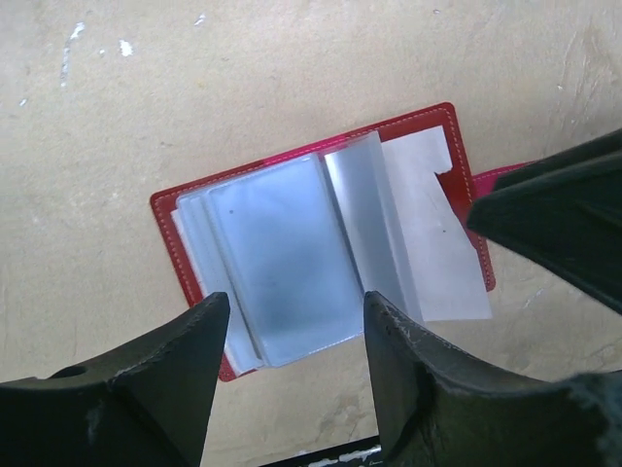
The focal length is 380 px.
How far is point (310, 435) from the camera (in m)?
0.217
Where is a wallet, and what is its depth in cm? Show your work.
Position in the image: (296, 231)
Edge pixels: (300, 148), (355, 335)
Size in the image = sqrt((355 - 300)^2 + (335 - 148)^2) = 195 px
Physical size: about 10.0 cm
Distance from the camera = focal length * physical size / size in the image = 380 * 10.0 / 195 = 19.5 cm
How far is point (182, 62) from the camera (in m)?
0.179
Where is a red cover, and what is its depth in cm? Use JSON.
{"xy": [457, 182], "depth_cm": 20.3}
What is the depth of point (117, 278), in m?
0.190
